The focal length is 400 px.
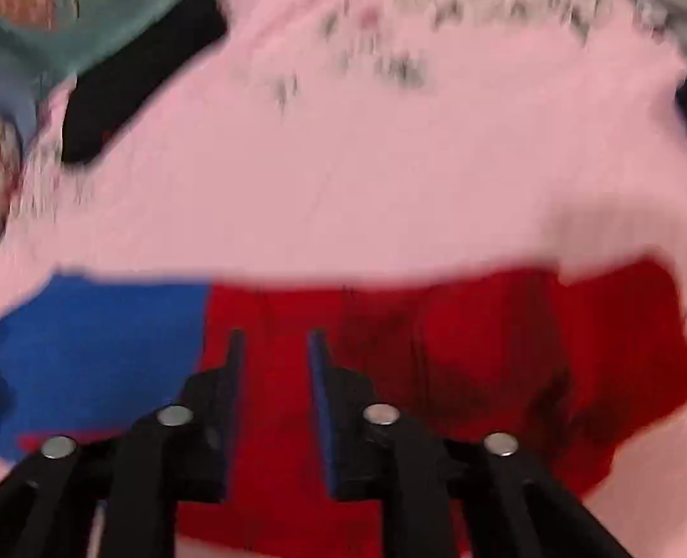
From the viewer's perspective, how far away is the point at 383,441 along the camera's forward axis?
3.00 inches

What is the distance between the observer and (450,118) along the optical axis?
232 millimetres

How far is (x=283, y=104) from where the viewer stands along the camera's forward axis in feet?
0.99

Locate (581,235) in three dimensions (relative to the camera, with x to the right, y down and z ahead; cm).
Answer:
(12.1, -1.8, 17.1)

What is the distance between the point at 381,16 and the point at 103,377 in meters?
0.38

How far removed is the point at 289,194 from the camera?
0.26m

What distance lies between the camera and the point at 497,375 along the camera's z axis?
0.510 ft

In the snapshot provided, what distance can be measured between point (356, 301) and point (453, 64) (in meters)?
0.19

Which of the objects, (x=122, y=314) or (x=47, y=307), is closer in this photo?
(x=122, y=314)

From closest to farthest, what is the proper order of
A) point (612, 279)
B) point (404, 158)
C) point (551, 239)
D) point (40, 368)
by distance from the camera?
point (612, 279), point (551, 239), point (404, 158), point (40, 368)

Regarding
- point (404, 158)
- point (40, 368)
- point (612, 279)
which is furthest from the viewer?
point (40, 368)

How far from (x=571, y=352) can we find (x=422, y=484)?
11.7 centimetres

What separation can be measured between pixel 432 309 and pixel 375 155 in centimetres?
11.6

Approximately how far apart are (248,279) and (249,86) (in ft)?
0.67

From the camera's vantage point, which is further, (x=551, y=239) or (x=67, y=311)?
(x=67, y=311)

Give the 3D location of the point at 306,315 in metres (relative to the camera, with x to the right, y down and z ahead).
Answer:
(-0.019, 0.019, 0.201)

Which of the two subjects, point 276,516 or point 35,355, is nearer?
point 276,516

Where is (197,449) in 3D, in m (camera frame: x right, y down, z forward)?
(-0.029, 0.036, 0.073)

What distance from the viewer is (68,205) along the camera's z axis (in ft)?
1.31

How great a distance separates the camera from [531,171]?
0.642 feet

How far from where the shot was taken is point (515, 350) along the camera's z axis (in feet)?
0.51

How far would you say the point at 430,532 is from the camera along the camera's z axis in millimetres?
53

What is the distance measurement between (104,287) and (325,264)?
0.596 ft
